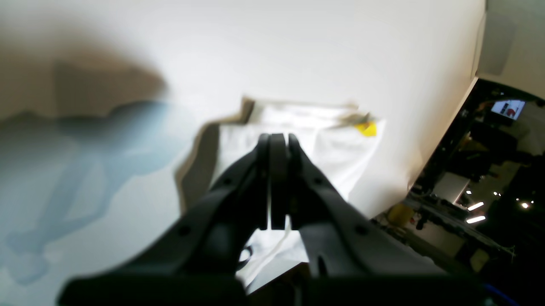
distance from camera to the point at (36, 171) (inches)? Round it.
4 in.

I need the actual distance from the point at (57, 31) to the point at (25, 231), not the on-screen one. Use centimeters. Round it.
9 cm.

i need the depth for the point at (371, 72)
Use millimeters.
289 mm.

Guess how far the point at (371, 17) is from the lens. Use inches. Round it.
9 in.

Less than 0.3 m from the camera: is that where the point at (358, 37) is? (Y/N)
Y.

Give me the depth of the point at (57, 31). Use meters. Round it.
0.09 m.

